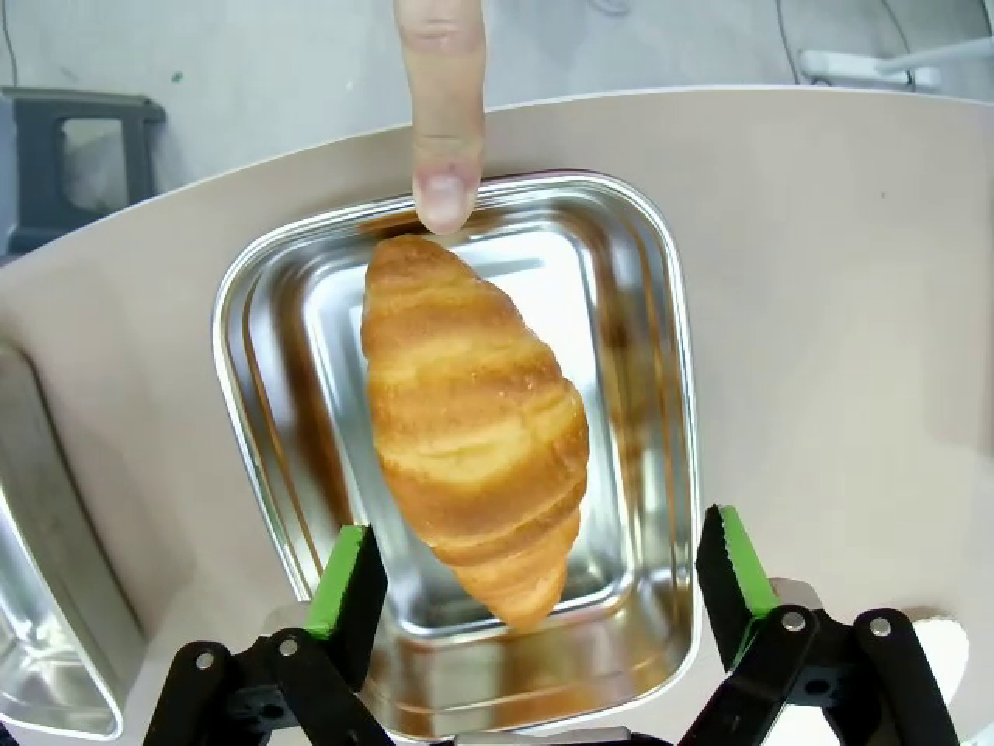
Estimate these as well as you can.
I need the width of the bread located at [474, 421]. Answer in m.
Close to 0.065 meters.
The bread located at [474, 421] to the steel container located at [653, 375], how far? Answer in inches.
I get 2.3 inches.
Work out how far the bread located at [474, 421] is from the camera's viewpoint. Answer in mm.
It's roughly 159 millimeters from the lens.
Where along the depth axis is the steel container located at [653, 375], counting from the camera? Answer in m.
Its depth is about 0.170 meters.
